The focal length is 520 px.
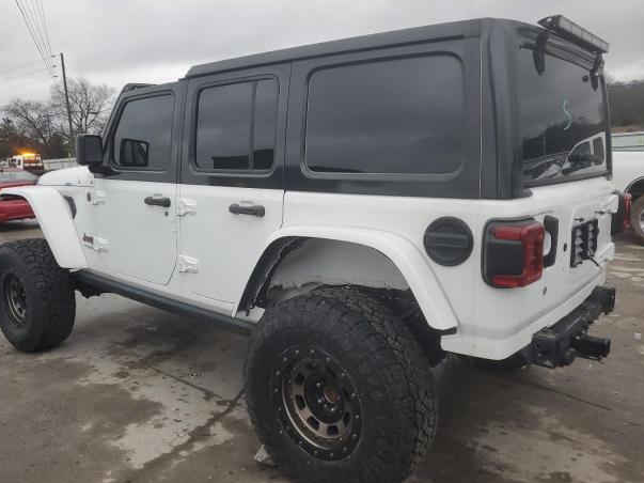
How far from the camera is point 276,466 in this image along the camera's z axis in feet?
8.64

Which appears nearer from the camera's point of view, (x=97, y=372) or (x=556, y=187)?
(x=556, y=187)

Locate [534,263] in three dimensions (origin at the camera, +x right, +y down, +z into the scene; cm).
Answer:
(83, 9, 205)

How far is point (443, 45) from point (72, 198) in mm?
3142

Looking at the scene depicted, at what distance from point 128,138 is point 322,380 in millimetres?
2268

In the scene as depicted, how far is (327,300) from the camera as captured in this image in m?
2.30

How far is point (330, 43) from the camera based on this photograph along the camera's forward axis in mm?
2493

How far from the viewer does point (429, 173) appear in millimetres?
2179

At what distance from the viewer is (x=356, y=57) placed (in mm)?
2397

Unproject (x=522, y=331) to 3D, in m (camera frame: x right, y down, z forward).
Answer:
(0.83, 0.37, 2.17)

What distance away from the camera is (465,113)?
2.07m

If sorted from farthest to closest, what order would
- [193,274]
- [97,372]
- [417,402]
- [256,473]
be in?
[97,372] → [193,274] → [256,473] → [417,402]

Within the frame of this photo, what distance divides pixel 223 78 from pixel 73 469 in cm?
222

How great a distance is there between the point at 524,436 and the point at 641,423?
2.39 ft

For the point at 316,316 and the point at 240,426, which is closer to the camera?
the point at 316,316

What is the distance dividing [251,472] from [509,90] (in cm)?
213

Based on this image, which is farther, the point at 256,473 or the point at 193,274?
the point at 193,274

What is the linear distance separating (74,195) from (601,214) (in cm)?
362

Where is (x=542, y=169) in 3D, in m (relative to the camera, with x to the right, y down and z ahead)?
(0.96, -0.31, 2.30)

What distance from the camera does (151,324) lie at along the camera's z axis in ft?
16.2

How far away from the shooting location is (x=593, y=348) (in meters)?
2.45

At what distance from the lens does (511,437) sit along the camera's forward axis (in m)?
2.94

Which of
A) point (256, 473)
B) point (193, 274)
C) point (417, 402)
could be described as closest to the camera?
point (417, 402)
